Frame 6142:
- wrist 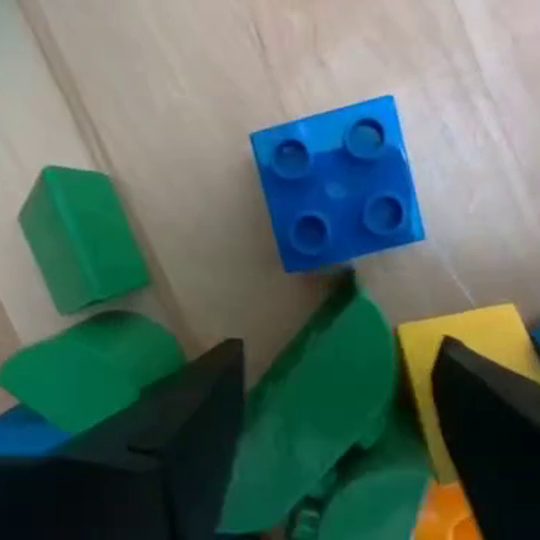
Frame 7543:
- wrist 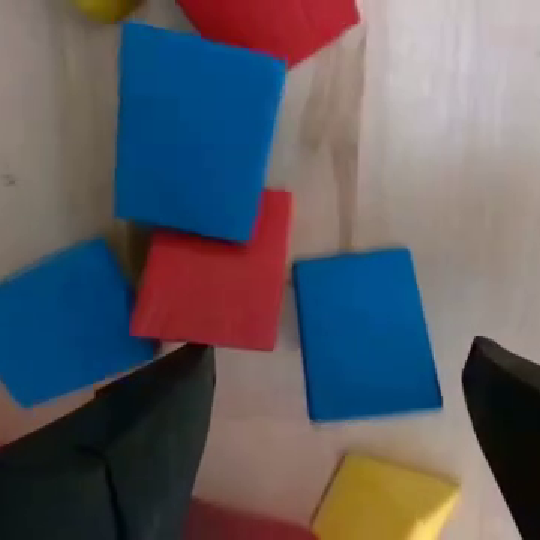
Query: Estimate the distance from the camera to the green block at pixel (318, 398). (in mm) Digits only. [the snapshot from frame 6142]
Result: 93
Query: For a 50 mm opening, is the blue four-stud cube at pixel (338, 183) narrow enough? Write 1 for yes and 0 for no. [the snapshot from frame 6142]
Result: 1
